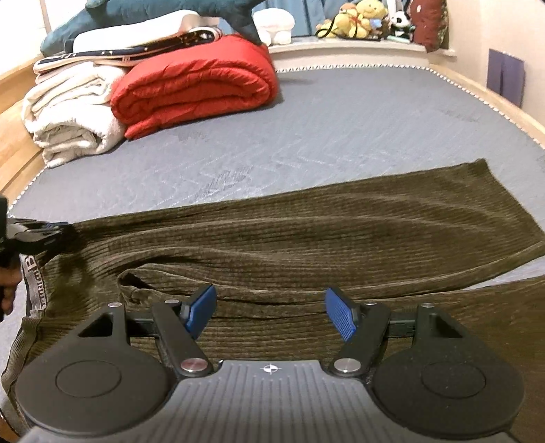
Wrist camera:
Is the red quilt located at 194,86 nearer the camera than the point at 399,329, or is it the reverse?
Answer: the point at 399,329
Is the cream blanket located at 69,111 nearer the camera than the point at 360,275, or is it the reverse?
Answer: the point at 360,275
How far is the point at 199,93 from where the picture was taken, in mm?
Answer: 767 mm
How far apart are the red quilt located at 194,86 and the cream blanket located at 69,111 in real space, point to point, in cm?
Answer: 57 cm
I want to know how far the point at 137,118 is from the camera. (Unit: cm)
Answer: 83 cm
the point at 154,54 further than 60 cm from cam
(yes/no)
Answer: yes
